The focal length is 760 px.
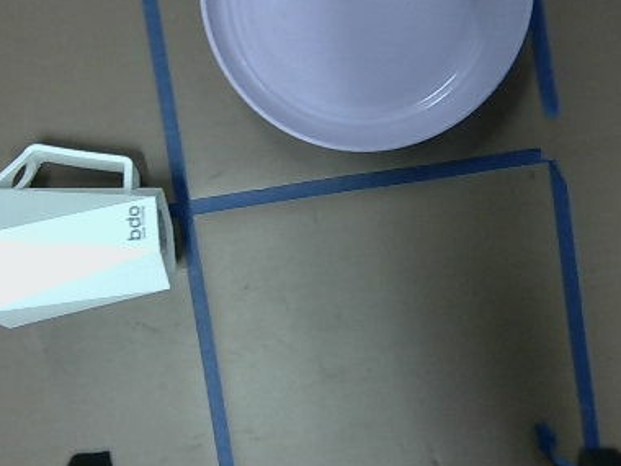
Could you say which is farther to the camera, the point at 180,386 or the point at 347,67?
the point at 180,386

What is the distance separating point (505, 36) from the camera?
0.45 metres

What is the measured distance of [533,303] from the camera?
497 mm

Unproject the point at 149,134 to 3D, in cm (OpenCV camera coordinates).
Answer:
(-10.4, -6.4, 48.5)

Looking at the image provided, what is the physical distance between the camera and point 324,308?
0.50 meters

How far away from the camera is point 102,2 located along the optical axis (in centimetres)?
47.2

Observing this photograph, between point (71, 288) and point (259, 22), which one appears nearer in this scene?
point (71, 288)

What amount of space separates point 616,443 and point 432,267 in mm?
169

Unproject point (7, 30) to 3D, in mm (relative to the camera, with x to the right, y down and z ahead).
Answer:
(-196, -131, 476)

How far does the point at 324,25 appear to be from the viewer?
0.47 m

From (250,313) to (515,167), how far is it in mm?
195

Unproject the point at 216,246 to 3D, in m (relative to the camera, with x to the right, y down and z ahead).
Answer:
(-0.061, 0.008, 0.495)

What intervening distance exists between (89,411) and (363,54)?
0.30 metres

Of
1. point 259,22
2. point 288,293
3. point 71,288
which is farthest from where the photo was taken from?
point 288,293

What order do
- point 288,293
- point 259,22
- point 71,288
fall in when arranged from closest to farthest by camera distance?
1. point 71,288
2. point 259,22
3. point 288,293

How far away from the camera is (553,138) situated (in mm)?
480

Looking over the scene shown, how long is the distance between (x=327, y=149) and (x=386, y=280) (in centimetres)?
9.3

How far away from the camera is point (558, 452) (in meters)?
0.51

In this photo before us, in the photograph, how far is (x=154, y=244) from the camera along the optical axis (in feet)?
1.41

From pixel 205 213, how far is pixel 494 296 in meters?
0.20

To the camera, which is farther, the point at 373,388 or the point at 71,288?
the point at 373,388

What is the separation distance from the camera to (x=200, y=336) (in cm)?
50.4

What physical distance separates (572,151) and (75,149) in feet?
1.03
